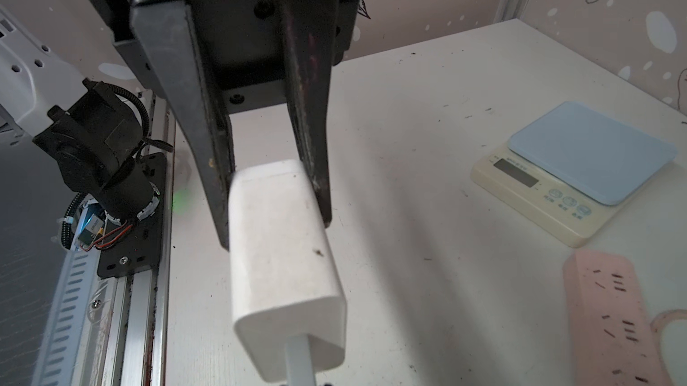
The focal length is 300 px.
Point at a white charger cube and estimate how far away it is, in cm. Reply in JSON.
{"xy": [287, 290], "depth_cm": 7.9}
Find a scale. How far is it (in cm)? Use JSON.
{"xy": [575, 165], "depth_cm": 33.9}
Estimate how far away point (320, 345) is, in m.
0.090
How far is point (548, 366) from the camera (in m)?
0.258
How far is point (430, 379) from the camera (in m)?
0.262
